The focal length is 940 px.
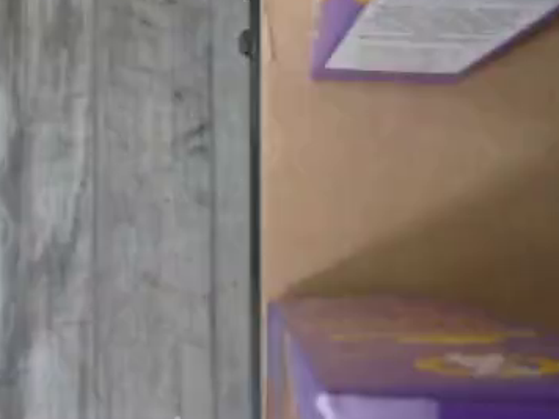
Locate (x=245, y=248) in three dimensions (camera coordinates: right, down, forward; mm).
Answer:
(-14, 16, 379)

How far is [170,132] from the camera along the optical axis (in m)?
0.38

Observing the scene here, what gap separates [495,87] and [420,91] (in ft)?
0.08

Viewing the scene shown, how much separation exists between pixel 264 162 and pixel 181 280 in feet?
0.28

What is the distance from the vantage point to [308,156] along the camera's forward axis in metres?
0.31

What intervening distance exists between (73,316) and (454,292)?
151 millimetres

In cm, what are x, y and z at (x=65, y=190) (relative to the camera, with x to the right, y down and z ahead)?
(-8.5, -0.7, 37.3)

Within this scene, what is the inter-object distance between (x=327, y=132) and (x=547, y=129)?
0.07m

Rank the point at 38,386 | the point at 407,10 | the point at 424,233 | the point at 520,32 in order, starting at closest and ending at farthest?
the point at 407,10 → the point at 520,32 → the point at 424,233 → the point at 38,386

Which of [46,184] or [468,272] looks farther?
[46,184]

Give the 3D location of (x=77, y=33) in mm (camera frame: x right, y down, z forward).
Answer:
(-81, -71, 376)

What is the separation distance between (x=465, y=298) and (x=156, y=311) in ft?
0.41

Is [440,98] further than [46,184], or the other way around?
[46,184]

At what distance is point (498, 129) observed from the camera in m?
0.32

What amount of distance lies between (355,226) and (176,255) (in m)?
0.09

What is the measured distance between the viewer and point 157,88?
378 mm

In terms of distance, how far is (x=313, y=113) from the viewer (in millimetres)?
314

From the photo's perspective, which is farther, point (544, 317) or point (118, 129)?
point (118, 129)

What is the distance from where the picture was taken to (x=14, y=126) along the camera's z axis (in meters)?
0.37

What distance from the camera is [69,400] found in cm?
37.0

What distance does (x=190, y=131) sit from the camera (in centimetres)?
37.8

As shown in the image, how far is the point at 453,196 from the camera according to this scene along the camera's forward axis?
1.032ft

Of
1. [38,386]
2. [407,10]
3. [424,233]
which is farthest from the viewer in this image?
[38,386]
